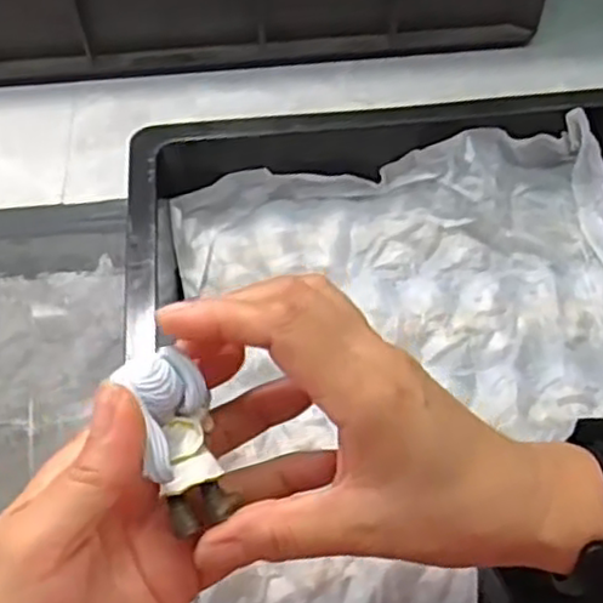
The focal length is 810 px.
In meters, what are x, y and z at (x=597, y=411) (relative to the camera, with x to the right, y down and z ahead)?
(0.156, 0.058, 0.424)

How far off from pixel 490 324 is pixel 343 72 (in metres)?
0.26

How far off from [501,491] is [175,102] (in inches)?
16.14

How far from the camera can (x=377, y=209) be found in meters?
0.49

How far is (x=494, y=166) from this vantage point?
1.549 ft

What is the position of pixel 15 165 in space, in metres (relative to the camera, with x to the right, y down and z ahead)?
(-0.197, -0.094, 0.557)

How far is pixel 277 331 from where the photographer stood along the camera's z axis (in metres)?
0.26

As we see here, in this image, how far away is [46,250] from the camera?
51.8 centimetres

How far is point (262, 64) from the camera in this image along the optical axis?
0.61 m

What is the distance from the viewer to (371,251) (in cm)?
48.3

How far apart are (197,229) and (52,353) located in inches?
4.46

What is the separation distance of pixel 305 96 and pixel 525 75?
16.2cm

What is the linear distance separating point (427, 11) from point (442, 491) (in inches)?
16.65

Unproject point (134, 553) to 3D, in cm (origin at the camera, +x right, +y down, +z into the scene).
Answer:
(-5.6, 8.5, 27.3)

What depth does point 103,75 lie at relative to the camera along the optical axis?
1.976ft

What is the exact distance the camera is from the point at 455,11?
588mm

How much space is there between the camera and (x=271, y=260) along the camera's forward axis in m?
0.48
